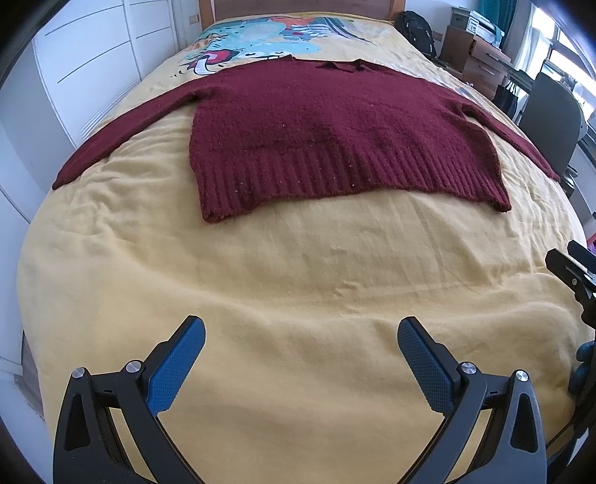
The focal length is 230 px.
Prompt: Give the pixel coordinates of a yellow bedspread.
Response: (298, 290)

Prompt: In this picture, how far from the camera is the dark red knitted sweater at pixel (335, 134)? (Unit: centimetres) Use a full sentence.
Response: The camera sees the dark red knitted sweater at pixel (335, 134) at a depth of 23.1 centimetres.

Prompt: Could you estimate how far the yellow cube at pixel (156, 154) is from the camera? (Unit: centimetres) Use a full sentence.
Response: I can't see the yellow cube here.

